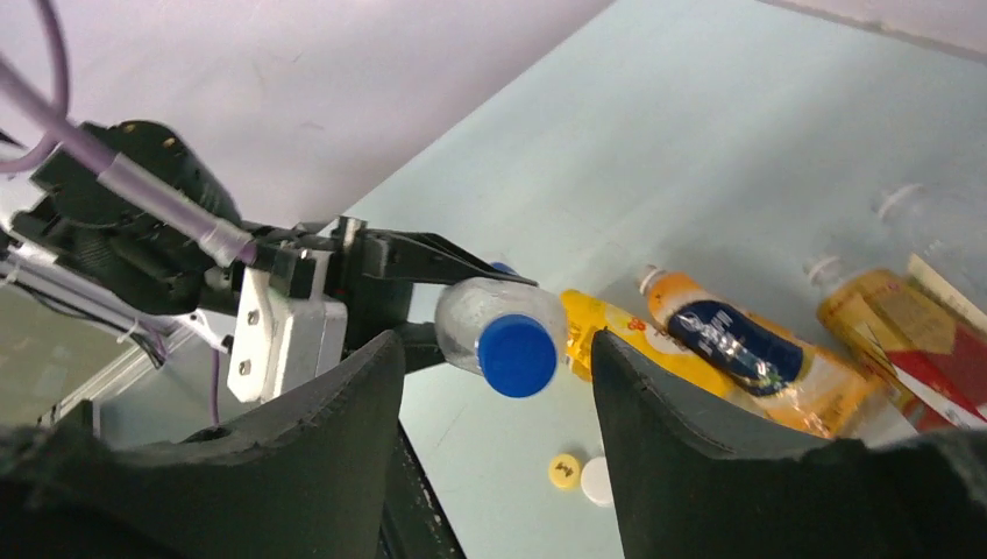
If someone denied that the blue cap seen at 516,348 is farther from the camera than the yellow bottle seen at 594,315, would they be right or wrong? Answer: right
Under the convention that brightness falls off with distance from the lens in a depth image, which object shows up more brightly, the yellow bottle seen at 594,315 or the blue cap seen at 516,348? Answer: the blue cap
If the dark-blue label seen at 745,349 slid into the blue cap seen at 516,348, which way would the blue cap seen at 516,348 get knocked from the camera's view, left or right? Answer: left
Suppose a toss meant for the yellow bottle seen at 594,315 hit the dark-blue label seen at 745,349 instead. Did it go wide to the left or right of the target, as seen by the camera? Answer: right
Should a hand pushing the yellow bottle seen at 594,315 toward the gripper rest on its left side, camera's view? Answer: no
